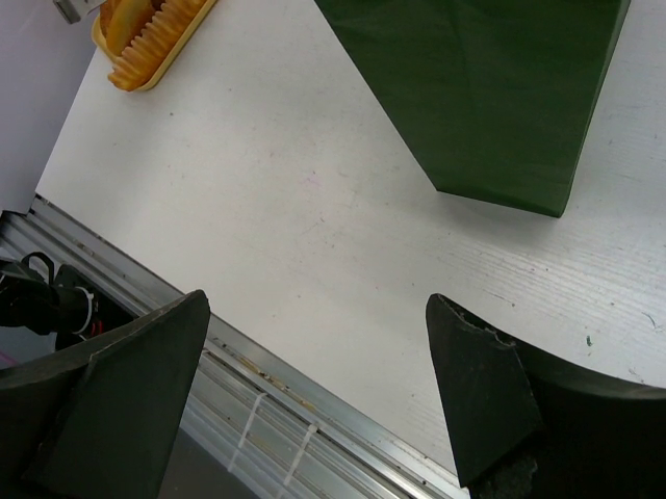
Input: If I'm looking through this camera, how far away is pixel (x=430, y=375)?
Output: 37.2 centimetres.
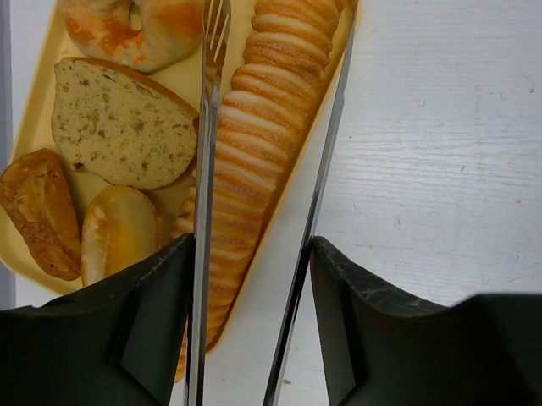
Input: If I'm looking through this camera, how far away is pixel (x=500, y=288)?
Output: 23.0 centimetres.
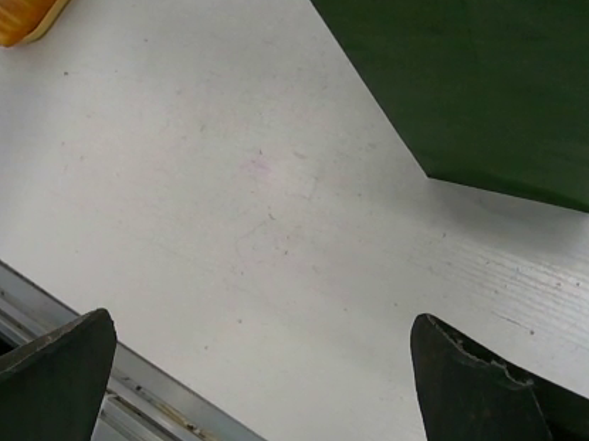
Input: If I'm looking through this camera, how far away is pixel (x=256, y=314)?
Output: 43.6 centimetres.
